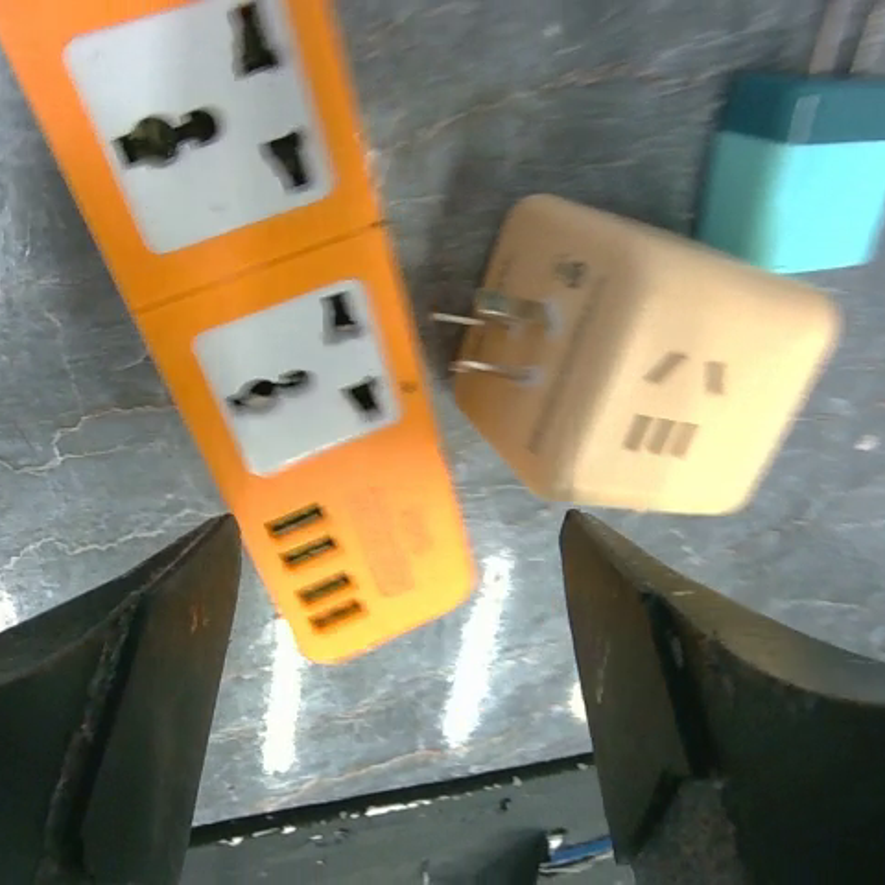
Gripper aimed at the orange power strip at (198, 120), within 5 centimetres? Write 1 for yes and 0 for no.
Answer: 0
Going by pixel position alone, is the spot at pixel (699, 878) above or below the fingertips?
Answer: below
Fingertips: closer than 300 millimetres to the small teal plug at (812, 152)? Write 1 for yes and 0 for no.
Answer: 1
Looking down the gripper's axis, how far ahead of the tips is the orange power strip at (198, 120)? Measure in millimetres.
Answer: 34 millimetres
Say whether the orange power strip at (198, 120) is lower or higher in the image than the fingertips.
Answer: higher
